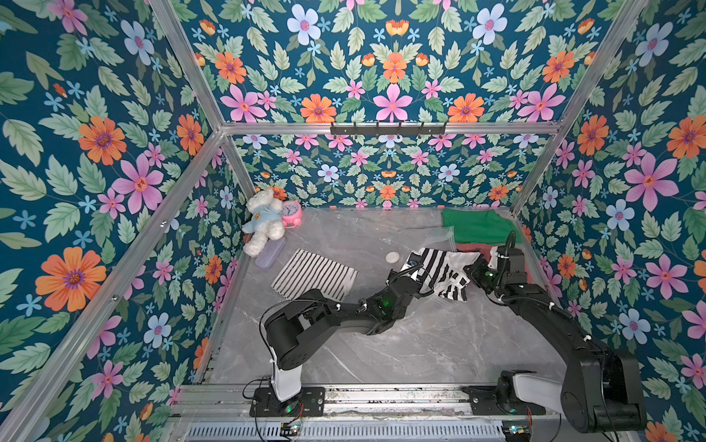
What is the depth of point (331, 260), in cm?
104.2
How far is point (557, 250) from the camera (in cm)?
100.6
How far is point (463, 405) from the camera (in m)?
0.750
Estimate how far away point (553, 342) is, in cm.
51.7
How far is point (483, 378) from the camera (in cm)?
79.5
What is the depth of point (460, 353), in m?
0.839
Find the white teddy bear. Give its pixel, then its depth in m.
(265, 222), 1.076 m
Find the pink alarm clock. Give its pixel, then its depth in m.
(291, 211), 1.189 m
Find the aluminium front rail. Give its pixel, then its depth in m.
(226, 400), 0.768 m
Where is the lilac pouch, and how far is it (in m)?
(273, 248), 1.047 m
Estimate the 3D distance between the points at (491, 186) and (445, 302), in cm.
59.7
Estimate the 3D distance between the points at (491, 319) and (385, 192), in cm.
65.2
